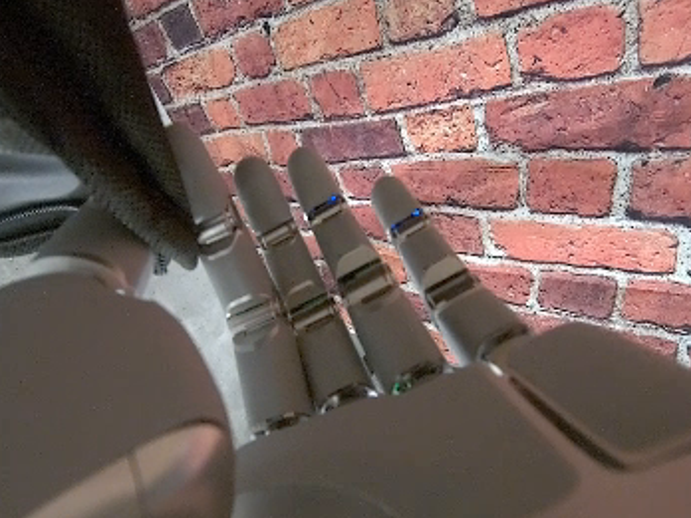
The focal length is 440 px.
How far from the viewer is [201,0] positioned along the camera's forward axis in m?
0.694

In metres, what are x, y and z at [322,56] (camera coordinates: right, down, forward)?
(-0.035, -0.248, 0.616)

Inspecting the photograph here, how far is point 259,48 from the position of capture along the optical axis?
2.229ft

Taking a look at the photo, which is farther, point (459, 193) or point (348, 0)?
point (459, 193)

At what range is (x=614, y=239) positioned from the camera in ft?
1.728

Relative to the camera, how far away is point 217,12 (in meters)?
0.689

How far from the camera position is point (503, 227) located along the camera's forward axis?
0.599m

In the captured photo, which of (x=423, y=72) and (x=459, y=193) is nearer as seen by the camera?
(x=423, y=72)

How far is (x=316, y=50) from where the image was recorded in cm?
61.8

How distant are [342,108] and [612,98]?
1.046 feet

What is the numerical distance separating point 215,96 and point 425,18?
436 mm

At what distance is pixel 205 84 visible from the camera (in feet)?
2.633

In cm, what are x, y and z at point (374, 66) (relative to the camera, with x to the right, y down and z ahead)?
(3.1, -21.8, 57.8)

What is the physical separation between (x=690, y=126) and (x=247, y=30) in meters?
0.548

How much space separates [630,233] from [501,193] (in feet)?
0.452

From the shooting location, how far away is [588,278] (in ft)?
1.871

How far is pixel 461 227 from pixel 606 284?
0.589ft

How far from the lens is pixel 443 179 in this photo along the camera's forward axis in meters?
0.622

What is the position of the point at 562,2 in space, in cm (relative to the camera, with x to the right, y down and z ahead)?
(19.0, -20.9, 44.0)

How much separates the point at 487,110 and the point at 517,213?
12.3 centimetres

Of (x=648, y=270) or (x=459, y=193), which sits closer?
(x=648, y=270)
